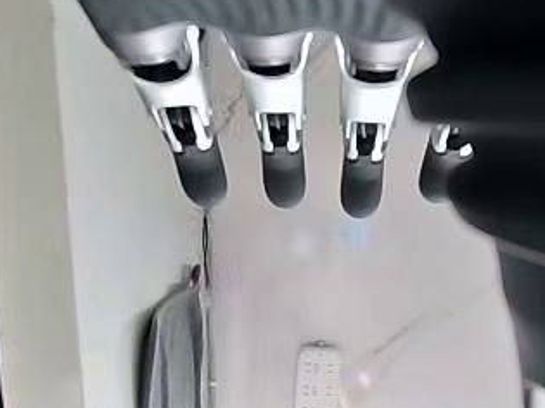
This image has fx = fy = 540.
Depth comparison of the spot at 483,223 and the spot at 83,258: the farther is the spot at 83,258.
Between the spot at 83,258 and the spot at 483,223, the distance is 27 cm.
Depth comparison of the spot at 429,395 and the spot at 18,407: the farther is the spot at 429,395.
Seen from the camera, the spot at 414,315 lies at a depth of 84 cm.
Comparing the spot at 175,294 and the spot at 277,90, the smaller distance from the camera belongs to the spot at 277,90.
